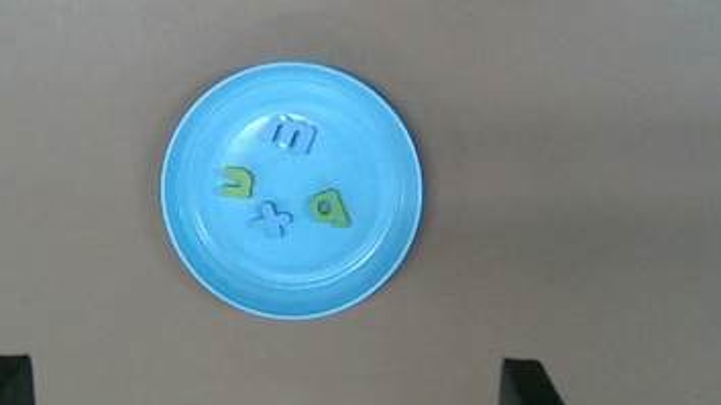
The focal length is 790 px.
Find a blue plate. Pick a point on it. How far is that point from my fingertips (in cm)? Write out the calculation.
Where the fingertips would meet: pixel (266, 404), depth ≈ 16.4 cm
Blue plate: pixel (290, 178), depth ≈ 62.1 cm
Ahead = object depth - fingertip depth = 62.1 - 16.4 = 45.7 cm
Right of the fingertips ≈ -1.0 cm
Down from the fingertips ≈ -0.6 cm
Total distance = √(ahead² + right² + down²) = √(45.7² + (-1.0)² + (-0.6)²) = 45.7 cm
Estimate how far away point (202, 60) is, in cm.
62.3
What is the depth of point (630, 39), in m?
0.615
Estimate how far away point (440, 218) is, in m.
0.628
